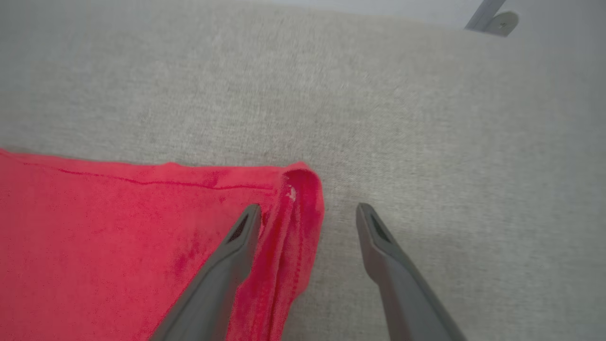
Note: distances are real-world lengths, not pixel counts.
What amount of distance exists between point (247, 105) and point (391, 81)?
0.111 metres

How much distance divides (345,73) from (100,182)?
18.2cm

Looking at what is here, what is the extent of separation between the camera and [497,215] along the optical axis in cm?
14.8

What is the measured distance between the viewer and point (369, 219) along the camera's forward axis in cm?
9.7

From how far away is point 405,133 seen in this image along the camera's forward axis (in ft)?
0.539

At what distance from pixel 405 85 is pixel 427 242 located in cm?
11.6

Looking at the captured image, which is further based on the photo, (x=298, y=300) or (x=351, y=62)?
(x=351, y=62)

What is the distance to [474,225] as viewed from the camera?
14.5 centimetres

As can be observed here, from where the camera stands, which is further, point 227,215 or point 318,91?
point 318,91

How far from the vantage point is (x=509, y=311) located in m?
0.130

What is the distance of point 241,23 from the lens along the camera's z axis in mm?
197

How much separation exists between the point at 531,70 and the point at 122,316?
351 mm

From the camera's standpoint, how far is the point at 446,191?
151 millimetres

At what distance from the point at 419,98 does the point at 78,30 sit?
0.956 ft

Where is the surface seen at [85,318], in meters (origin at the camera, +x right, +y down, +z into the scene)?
(-0.114, 0.078, 0.117)

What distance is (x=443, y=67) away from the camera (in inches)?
7.53

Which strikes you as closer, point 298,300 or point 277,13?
point 298,300

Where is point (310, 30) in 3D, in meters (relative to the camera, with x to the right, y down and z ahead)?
(0.007, -0.118, 0.198)

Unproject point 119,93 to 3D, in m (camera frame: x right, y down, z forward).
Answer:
(-0.132, -0.055, 0.165)

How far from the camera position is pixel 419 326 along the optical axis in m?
0.057

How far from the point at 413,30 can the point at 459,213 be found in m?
0.163
